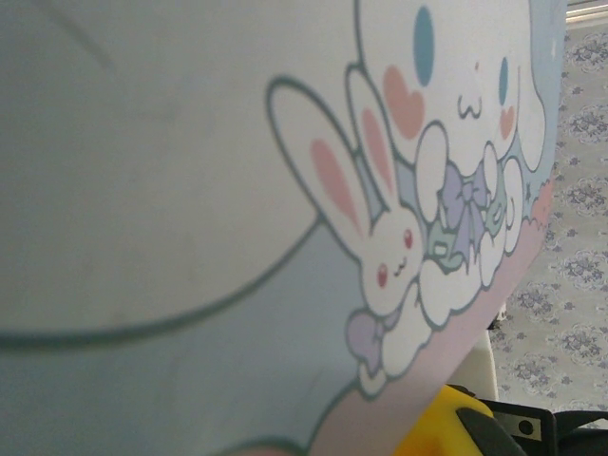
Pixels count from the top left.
the spot at (531, 321) z distance from camera (cm): 59.8
d(the spot at (531, 321), the spot at (568, 272)) (cm): 9.7
proximity winner the spot at (475, 415) vs the spot at (568, 272): spot at (475, 415)
the spot at (531, 332) to the spot at (581, 119) dist (cm): 35.2
the spot at (522, 305) camera distance (cm): 60.5
the spot at (581, 119) z-depth (cm): 59.0
the spot at (531, 332) z distance from camera (cm): 59.6
distance camera to the spot at (510, 360) (cm): 60.5
